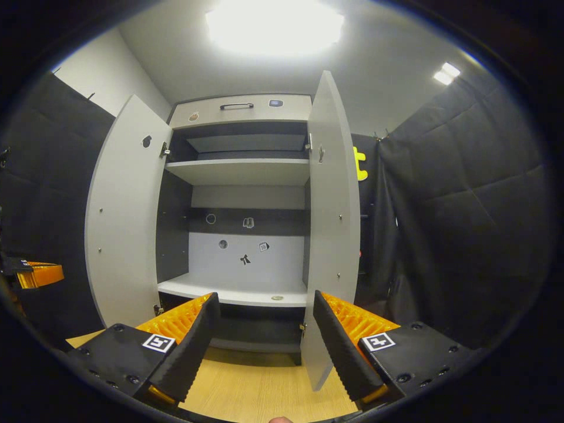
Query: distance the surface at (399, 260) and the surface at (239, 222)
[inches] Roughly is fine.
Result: 36 in.
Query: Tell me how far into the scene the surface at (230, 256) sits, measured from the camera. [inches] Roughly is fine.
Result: 30 in.
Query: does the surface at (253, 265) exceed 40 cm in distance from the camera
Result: Yes.
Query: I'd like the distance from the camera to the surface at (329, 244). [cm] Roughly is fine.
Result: 32 cm.
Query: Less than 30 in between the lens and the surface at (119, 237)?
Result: Yes.
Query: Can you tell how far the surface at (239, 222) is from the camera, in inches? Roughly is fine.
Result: 31 in.
